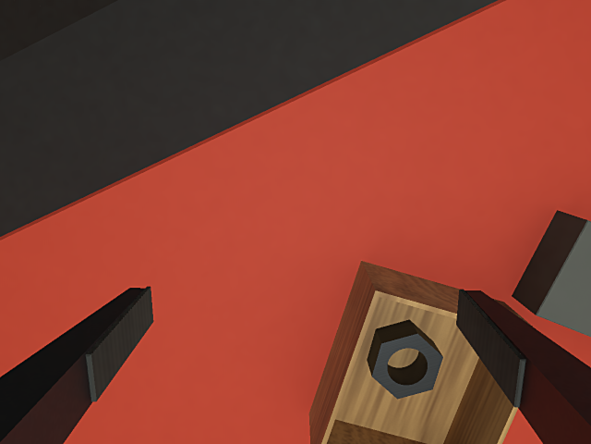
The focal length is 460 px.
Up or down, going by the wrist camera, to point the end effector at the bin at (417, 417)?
Down.
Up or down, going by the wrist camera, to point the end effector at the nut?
Down.
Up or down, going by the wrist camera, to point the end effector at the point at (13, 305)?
Down.
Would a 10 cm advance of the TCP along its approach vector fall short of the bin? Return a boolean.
True
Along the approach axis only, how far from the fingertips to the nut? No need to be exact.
14 cm.
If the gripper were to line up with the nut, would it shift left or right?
Right.
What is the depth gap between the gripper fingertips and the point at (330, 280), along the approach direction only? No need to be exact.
15 cm.
